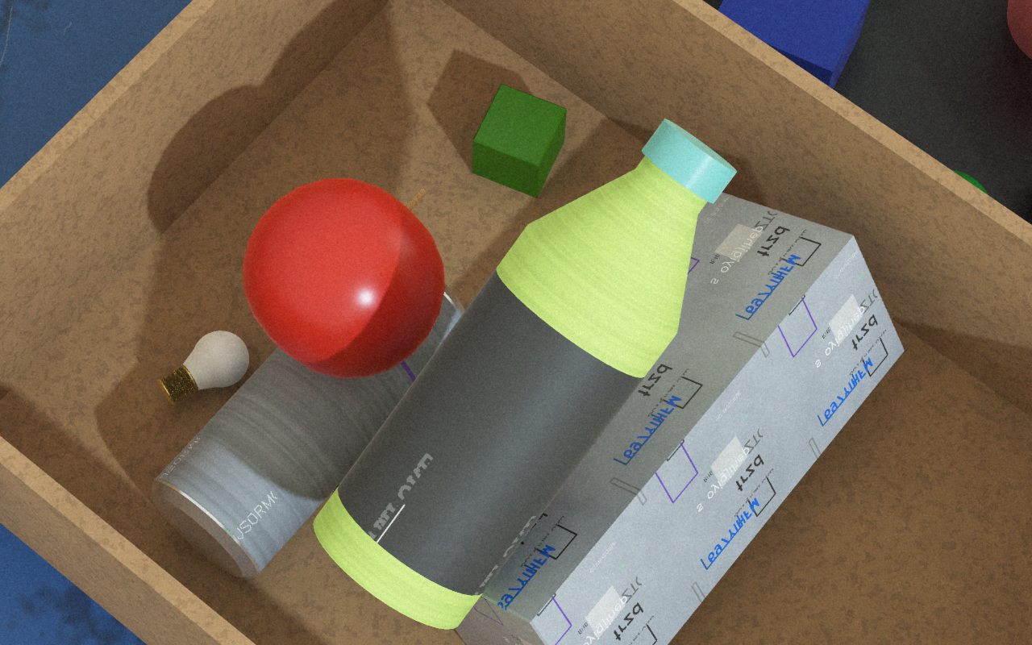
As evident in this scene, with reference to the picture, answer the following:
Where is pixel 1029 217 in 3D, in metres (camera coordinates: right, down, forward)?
(0.215, -0.044, 0.959)

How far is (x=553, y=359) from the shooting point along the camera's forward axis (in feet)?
2.46

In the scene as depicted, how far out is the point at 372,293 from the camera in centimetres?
80.9

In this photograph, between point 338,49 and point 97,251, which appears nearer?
point 97,251

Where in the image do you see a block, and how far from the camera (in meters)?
(518, 140), 0.936 meters

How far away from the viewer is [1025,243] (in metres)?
0.82

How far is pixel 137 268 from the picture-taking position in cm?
94.3

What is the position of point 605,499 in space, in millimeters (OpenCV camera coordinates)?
(32, 63, 811)

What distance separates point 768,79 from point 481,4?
0.17 metres

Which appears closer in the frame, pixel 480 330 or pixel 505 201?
pixel 480 330

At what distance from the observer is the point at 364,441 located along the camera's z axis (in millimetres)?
878

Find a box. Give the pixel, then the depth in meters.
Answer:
(701,437), 0.822 meters

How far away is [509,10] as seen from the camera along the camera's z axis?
96.1 cm

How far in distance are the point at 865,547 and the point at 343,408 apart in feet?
0.69

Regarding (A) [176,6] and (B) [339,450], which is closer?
(B) [339,450]

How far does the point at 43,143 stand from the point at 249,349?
0.13 metres

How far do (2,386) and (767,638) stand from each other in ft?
1.04

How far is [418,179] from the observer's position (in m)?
0.96

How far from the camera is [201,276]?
3.090ft
